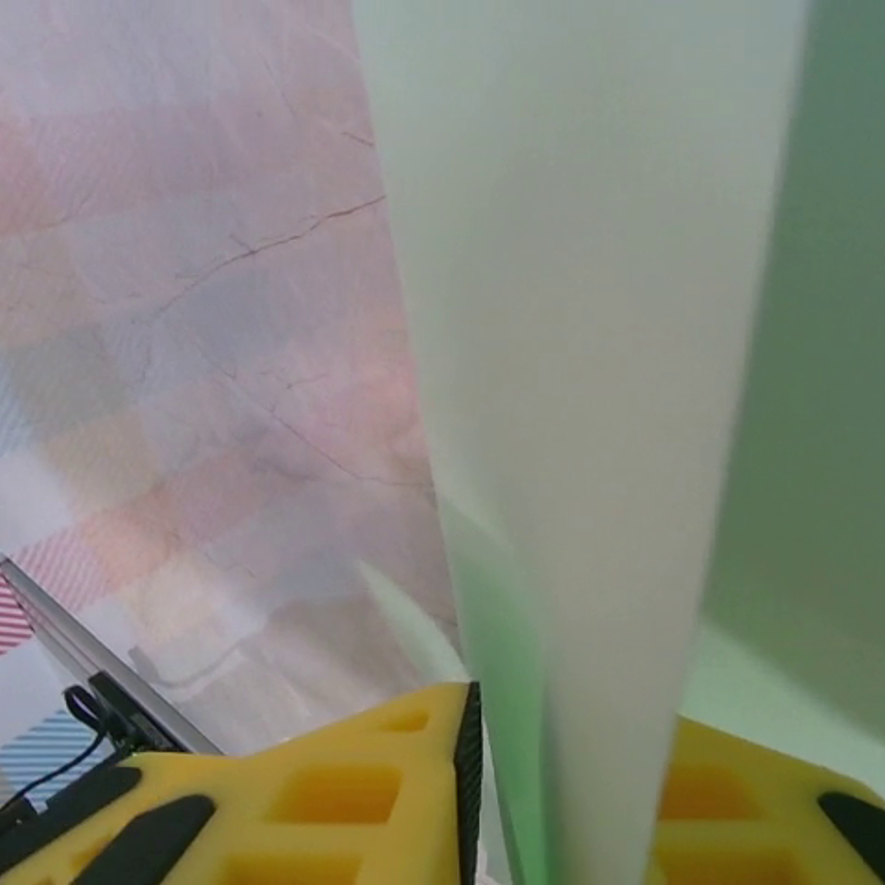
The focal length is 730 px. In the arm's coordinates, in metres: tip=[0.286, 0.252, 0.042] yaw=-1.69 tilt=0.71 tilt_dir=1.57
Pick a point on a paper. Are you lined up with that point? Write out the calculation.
Paper: pixel (579, 152)
Spot straight below the gripper: (641, 588)
Offset right in the picture ≈ -0.013 m
Offset up in the picture ≈ 0.064 m
Picture right, in the arm's axes = (cos(yaw), sin(yaw)) = (cos(-1.69), sin(-1.69)) = (-0.119, -0.993)
Picture up, in the arm's axes = (-sin(yaw), cos(yaw)) = (0.993, -0.119)
Move = offset right * picture right + offset up * picture up = -0.013 * (-0.119, -0.993) + 0.064 * (0.993, -0.119) = (0.065, 0.005) m
Target = tip + move = (0.286, 0.252) + (0.065, 0.005) = (0.351, 0.257) m
Length of the move = sqrt(0.065^2 + 0.005^2) = 0.065 m
Lined up (within 0.02 m)? 0.065 >= 0.02, so no
